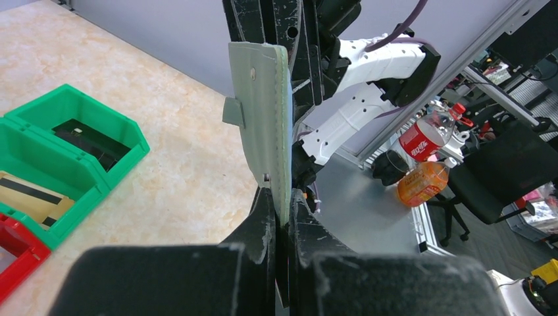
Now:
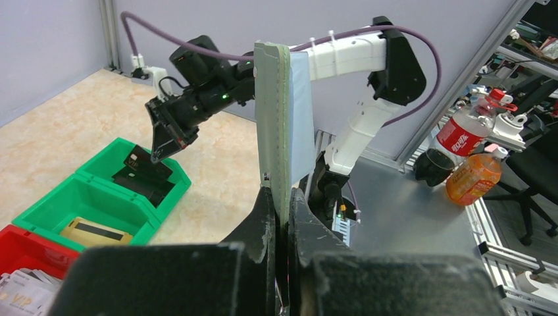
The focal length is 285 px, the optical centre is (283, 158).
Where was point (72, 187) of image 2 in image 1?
[0, 134]
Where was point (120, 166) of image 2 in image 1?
[64, 118]
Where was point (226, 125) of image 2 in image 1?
[192, 93]
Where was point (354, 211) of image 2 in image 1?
[315, 201]
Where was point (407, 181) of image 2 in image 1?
[364, 177]
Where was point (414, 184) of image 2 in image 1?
[371, 181]
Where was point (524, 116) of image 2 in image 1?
[467, 133]
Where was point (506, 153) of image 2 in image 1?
[455, 163]
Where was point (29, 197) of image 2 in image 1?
out of view
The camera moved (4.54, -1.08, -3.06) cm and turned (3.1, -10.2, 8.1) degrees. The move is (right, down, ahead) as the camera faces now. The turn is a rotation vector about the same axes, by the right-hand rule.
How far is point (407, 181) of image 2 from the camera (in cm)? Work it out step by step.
Same point in image 1: (364, 177)
Lens distortion: small
Without the rotation = (364, 177) rotated by (-3.1, 10.2, -8.1) degrees = (426, 178)
Parallax in x = 426 - 407 = 19 px
Pixels from centre = 426 - 283 = 143 px
Depth = (focal length · move right - pixels from centre · move ahead) / parallax = (285 · 4.54 - 143 · (-3.06)) / 19 = (1293.9 - (-437.58)) / 19 = 1731.48 / 19 = 91.1 cm
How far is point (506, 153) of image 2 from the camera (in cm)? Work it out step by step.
Same point in image 1: (455, 163)
Lens distortion: small
Without the rotation = (455, 163) rotated by (-3.1, 10.2, -8.1) degrees = (533, 149)
Parallax in x = 533 - 506 = 27 px
Pixels from centre = 533 - 283 = 250 px
Depth = (focal length · move right - pixels from centre · move ahead) / parallax = (285 · 4.54 - 250 · (-3.06)) / 27 = (1293.9 - (-765)) / 27 = 2058.9 / 27 = 76.3 cm
